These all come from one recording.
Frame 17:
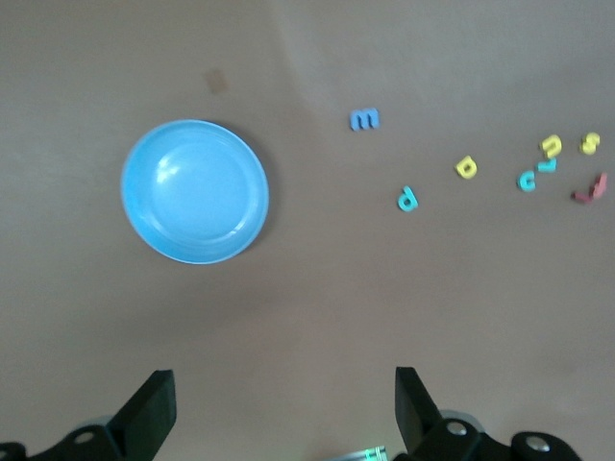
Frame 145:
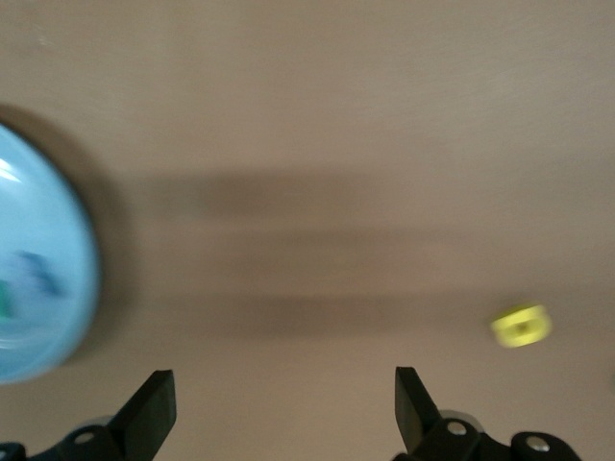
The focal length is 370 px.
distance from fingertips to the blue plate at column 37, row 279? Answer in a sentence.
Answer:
The fingertips are 21.3 cm from the blue plate at column 37, row 279.
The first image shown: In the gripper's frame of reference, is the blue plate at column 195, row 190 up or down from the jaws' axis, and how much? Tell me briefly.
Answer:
About 9.2 cm up.
